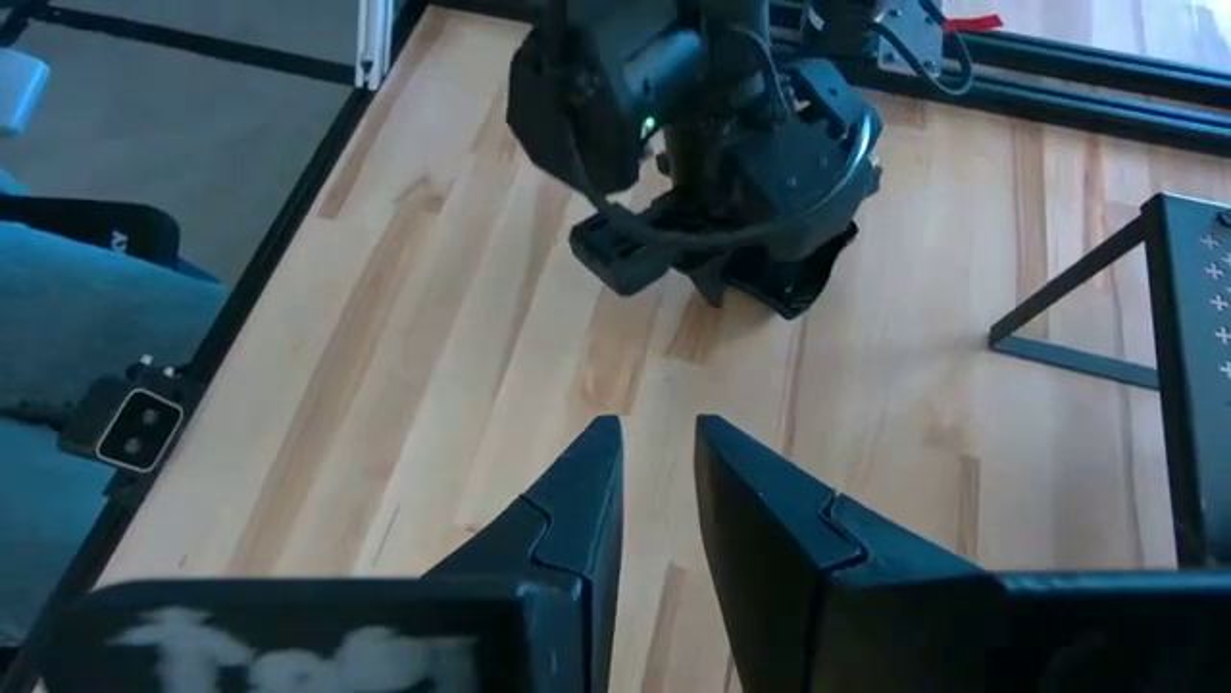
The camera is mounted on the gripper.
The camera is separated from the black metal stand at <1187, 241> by 279 mm.
